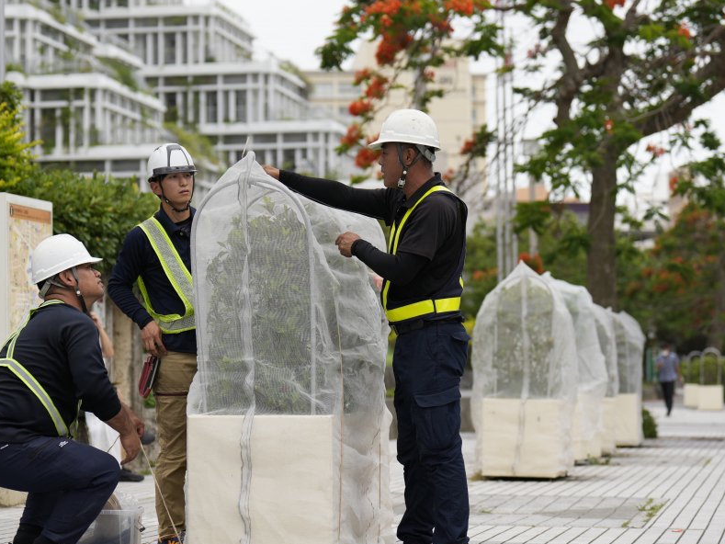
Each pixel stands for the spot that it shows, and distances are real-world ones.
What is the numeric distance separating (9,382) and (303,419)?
4.51ft

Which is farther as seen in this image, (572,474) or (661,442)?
(661,442)

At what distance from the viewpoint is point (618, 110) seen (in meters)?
17.3

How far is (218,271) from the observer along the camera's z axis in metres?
6.28

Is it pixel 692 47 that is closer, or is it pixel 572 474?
pixel 572 474

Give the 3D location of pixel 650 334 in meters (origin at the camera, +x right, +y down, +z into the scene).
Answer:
(12.63, 2.76, 56.89)

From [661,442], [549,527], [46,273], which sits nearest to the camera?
[46,273]

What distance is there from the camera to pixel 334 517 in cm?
608

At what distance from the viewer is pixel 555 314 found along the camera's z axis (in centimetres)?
1300

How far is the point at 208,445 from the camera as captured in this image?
6174mm

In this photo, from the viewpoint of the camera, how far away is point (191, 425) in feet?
20.5

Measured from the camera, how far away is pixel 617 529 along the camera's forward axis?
8.50 metres

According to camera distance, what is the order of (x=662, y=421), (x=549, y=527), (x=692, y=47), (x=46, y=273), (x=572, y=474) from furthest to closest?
(x=662, y=421) > (x=692, y=47) > (x=572, y=474) > (x=549, y=527) > (x=46, y=273)

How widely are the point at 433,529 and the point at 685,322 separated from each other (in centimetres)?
4512

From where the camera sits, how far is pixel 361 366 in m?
6.50

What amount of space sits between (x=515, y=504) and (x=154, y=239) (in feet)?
15.1

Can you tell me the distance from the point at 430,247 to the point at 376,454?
1271mm

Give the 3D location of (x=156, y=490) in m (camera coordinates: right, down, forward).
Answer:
(-1.06, 1.13, 6.65)

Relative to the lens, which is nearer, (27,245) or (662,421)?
(27,245)

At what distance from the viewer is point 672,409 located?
3504cm

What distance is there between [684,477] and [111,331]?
5.92 metres

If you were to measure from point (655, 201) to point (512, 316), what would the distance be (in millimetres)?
5985

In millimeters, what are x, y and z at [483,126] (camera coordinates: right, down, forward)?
(1814, -2179, 19230)
